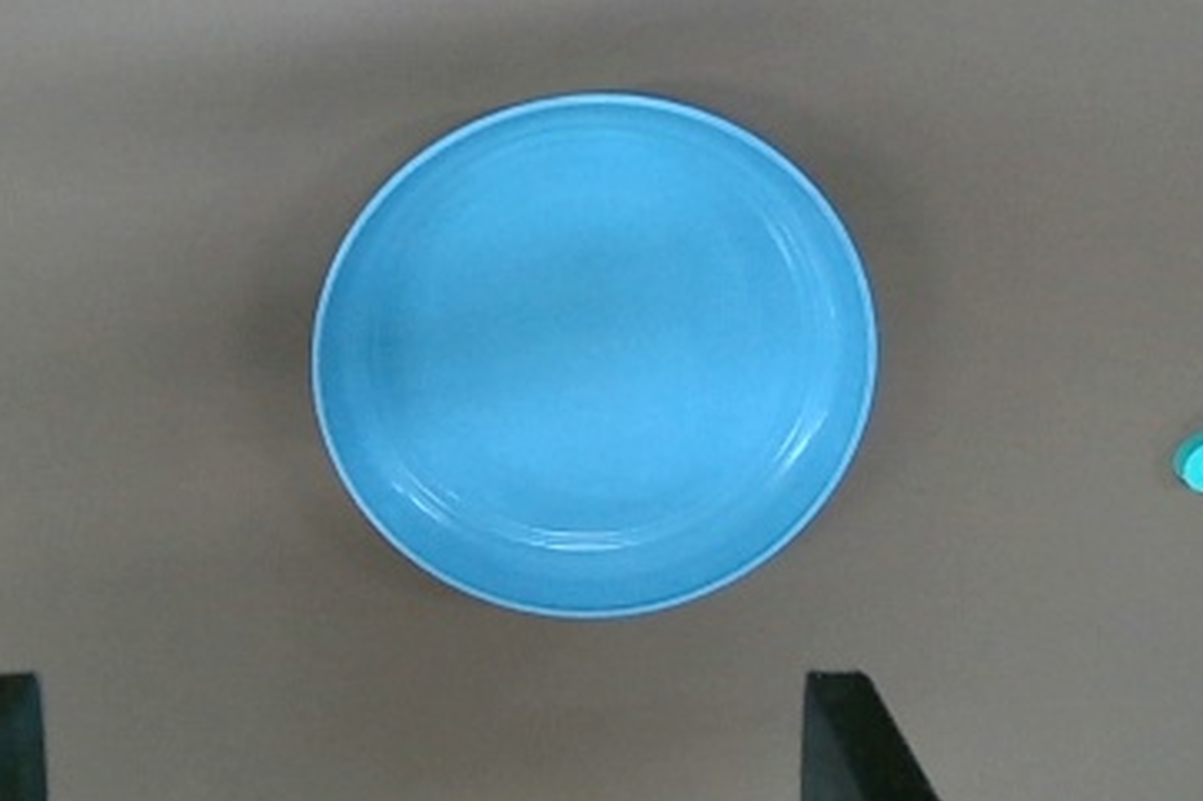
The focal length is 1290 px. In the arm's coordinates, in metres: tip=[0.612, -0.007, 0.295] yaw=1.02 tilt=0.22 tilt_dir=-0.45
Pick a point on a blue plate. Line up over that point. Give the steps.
Blue plate: at (599, 317)
Where the gripper would land: (458, 147)
Gap right in the picture ~ 0.049 m
Gap up in the picture ~ -0.067 m
Picture right, in the arm's axes = (cos(yaw), sin(yaw)) = (cos(1.02), sin(1.02)) = (0.523, 0.852)
Picture up, in the arm's axes = (-sin(yaw), cos(yaw)) = (-0.852, 0.523)
Move = gap right * picture right + gap up * picture up = 0.049 * (0.523, 0.852) + (-0.067) * (-0.852, 0.523) = (0.083, 0.007) m
Target = tip + move = (0.612, -0.007) + (0.083, 0.007) = (0.695, 0.000) m
Length of the move = sqrt(0.083**2 + 0.007**2) = 0.083 m
Already lined up (within 0.02 m)? 0.083 >= 0.02, so no
